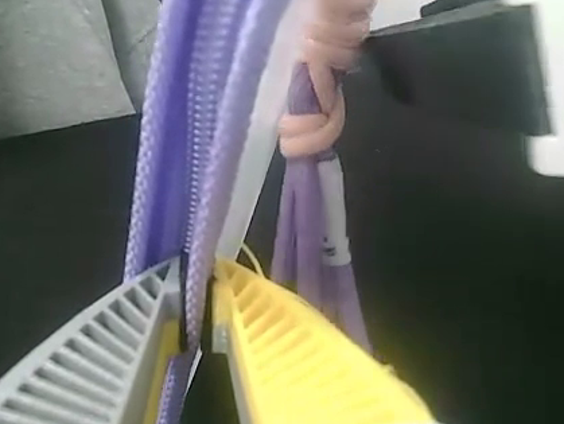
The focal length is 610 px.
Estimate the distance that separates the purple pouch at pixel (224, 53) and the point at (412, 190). It's about 27.7 centimetres.
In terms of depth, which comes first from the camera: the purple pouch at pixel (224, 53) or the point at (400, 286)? The purple pouch at pixel (224, 53), by the look of it.
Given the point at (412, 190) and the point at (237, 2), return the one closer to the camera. The point at (237, 2), by the look of it.
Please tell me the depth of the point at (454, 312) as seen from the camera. The point at (454, 312) sits about 30.0 centimetres away.
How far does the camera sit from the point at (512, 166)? 40.2 centimetres from the camera.
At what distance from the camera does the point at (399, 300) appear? Close to 30.6 centimetres.
